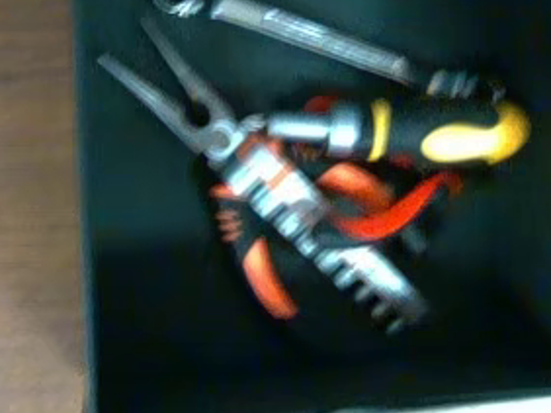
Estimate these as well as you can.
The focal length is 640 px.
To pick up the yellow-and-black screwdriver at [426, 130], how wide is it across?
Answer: 2.3 centimetres.
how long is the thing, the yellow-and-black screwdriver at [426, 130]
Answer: 11.1 centimetres.
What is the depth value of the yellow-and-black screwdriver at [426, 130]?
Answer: 26.2 centimetres.
